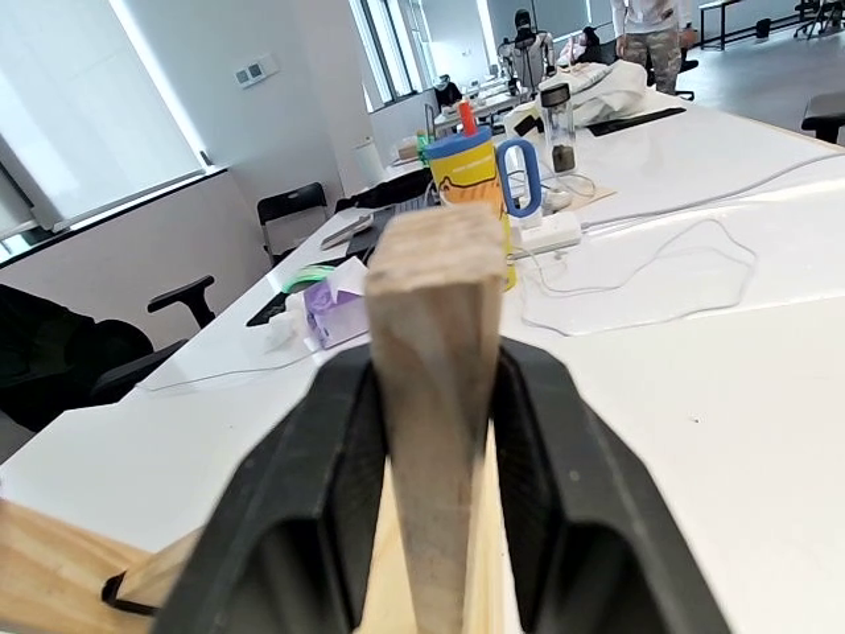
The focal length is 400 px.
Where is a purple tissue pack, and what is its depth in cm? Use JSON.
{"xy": [336, 311], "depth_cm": 54.6}
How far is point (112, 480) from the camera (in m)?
0.449
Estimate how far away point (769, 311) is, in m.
0.342
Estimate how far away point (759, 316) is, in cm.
34.1
